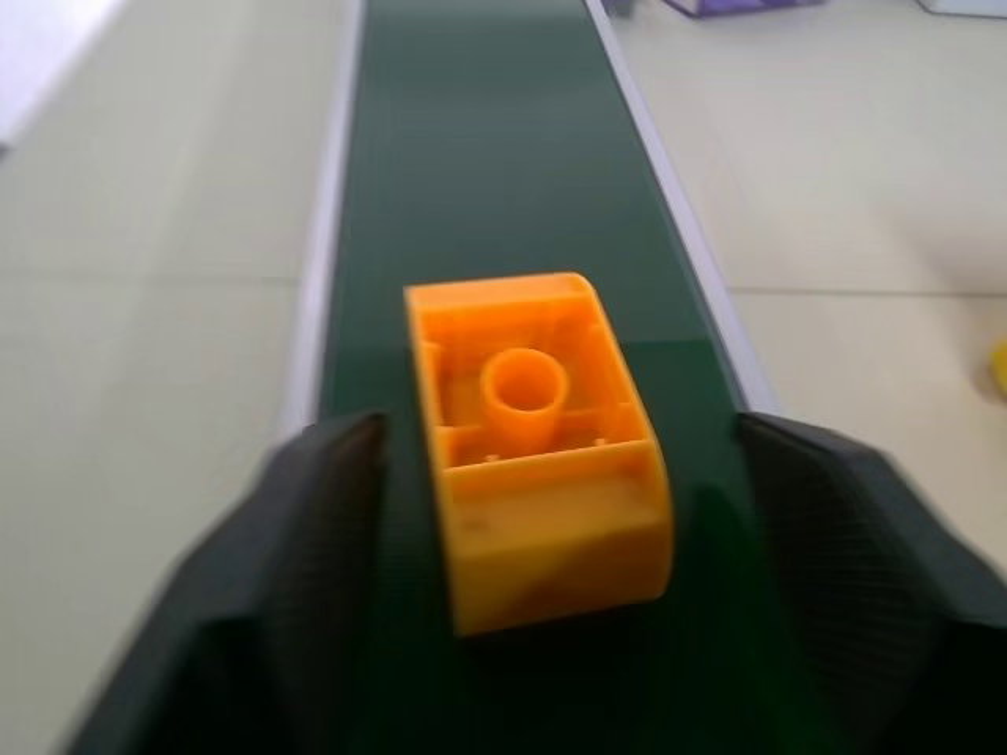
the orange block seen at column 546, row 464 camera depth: 3.6 inches
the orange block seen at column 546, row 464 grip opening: 1.3 inches
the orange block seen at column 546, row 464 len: 2.3 inches
